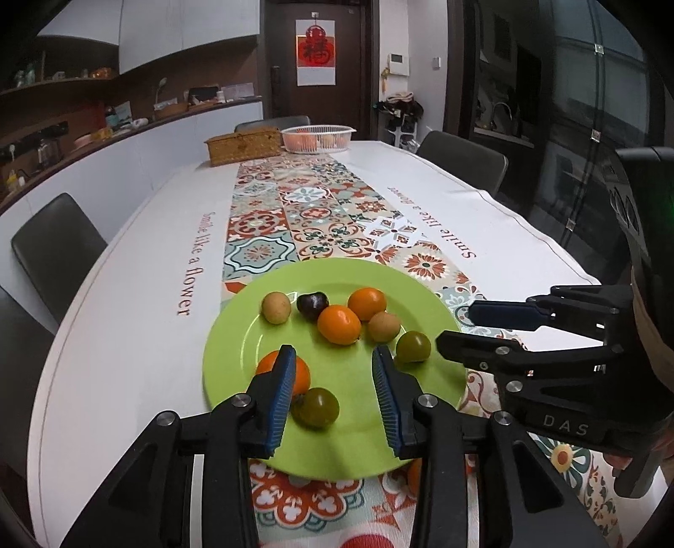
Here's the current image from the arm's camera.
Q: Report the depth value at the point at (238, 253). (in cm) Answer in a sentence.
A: The estimated depth of the point at (238, 253) from the camera is 33.8 centimeters.
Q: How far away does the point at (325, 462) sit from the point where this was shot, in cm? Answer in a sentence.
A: From the viewpoint of this photo, the point at (325, 462) is 13.3 centimeters away.
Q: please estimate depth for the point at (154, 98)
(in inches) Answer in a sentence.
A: Relative to the camera, the point at (154, 98) sits at a depth of 47.5 inches.
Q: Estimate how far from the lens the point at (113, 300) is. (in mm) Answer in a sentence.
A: Measured from the camera, the point at (113, 300) is 267 millimeters away.
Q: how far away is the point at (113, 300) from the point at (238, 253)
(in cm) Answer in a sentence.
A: A string stretched from the point at (238, 253) to the point at (113, 300) would measure 20.4 centimeters.
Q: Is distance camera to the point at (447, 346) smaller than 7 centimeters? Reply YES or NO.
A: NO
